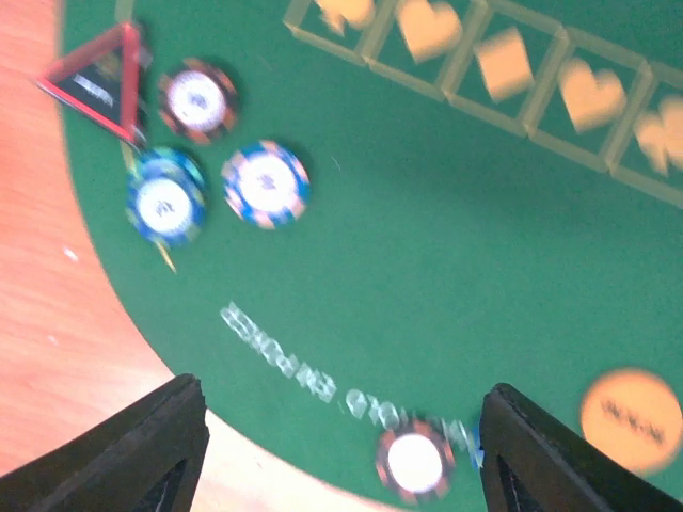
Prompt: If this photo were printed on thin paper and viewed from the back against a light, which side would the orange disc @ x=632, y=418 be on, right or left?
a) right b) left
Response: b)

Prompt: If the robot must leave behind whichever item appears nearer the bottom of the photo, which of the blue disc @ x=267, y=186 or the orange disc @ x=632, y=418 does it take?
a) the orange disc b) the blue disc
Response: b)

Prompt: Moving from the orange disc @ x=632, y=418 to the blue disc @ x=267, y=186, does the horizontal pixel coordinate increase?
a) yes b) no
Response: b)

